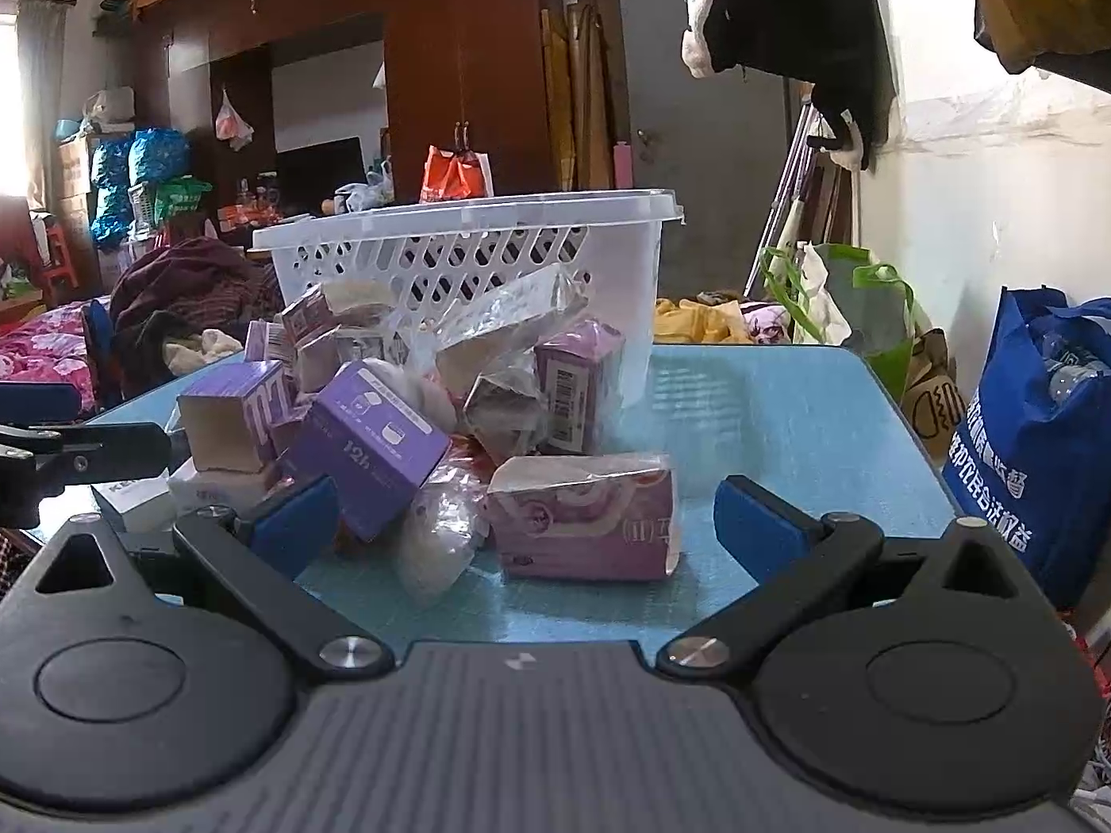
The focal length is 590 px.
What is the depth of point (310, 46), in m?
2.88
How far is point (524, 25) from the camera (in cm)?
237.2
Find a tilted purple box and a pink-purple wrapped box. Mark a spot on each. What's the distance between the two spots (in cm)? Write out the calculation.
Tilted purple box: at (370, 444), depth ≈ 19.5 cm
Pink-purple wrapped box: at (588, 520), depth ≈ 20.0 cm
Difference in the image plane ≈ 8.0 cm
Depth difference = 20.0 - 19.5 = 0.5 cm
Total distance = √(difference in the image plane² + depth difference²) = √(8.0² + 0.5²) = 8.0 cm
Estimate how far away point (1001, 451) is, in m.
0.44
